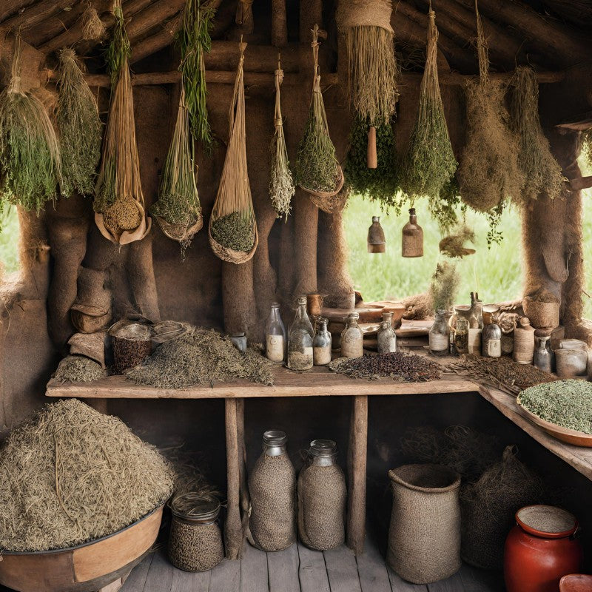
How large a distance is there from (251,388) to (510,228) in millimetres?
2719

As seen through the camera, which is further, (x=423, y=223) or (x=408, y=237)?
(x=423, y=223)

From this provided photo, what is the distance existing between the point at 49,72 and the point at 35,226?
936 millimetres

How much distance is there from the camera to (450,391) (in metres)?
3.62

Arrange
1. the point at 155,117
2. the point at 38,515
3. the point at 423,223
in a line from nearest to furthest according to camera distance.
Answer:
1. the point at 38,515
2. the point at 155,117
3. the point at 423,223

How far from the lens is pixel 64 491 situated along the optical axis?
3.02m

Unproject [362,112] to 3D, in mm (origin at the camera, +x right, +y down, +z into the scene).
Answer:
(384, -1050, 3547)

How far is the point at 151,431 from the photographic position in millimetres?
4500

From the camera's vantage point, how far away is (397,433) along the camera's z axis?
183 inches

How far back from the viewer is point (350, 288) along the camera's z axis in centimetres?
445

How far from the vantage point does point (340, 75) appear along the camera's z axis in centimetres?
373

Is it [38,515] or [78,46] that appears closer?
[38,515]

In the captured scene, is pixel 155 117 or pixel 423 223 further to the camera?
pixel 423 223

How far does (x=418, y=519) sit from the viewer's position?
11.6 ft

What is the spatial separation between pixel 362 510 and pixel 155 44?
10.5 feet

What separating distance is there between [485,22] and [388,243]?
1.78 metres

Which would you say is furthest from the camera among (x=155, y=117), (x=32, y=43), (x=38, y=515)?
(x=155, y=117)

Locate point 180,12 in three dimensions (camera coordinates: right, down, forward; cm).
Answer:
(-72, -177, 385)

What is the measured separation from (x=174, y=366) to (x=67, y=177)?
1.24 metres

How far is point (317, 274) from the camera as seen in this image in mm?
4465

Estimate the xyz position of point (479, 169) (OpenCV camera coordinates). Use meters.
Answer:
(1.12, -0.77, 3.77)

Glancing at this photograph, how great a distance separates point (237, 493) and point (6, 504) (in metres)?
1.34

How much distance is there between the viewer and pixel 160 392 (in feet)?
11.6
